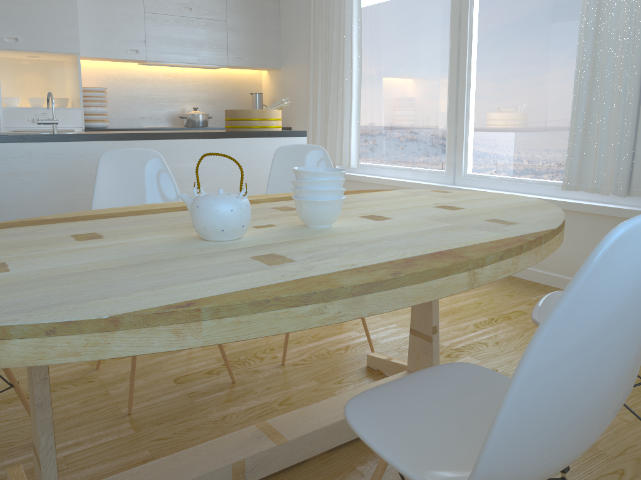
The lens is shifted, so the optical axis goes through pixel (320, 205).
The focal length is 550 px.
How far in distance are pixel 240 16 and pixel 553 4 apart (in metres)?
3.09

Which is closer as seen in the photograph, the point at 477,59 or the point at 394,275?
the point at 394,275

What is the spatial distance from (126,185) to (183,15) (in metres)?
3.28

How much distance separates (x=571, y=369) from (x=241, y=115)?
120 inches

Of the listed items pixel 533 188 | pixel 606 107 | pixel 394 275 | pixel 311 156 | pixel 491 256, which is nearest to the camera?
pixel 394 275

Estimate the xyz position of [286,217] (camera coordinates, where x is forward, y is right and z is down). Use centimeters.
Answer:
(166, -10, 4)

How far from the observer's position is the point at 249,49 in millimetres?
5530

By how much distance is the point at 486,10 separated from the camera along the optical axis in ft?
12.3

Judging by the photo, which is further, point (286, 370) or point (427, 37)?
point (427, 37)

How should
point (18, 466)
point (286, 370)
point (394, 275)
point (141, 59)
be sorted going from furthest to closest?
point (141, 59) → point (286, 370) → point (18, 466) → point (394, 275)

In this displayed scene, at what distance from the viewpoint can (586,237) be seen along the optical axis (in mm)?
3222

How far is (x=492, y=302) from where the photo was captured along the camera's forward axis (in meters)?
3.13

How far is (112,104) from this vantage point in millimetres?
5210

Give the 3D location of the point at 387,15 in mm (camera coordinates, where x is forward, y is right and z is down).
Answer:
(4531, 550, -1549)

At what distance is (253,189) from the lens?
11.4ft

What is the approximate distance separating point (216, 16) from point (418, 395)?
15.9ft

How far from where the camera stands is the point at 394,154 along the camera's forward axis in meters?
4.61

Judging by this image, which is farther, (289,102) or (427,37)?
(427,37)

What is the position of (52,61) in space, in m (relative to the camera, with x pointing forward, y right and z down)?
(4.86, -2.35, -1.26)

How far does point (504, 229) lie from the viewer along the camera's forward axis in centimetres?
149

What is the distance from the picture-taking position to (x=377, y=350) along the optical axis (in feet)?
8.09

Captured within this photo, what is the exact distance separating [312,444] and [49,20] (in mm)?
3984

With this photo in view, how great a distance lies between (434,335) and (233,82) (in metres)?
4.53
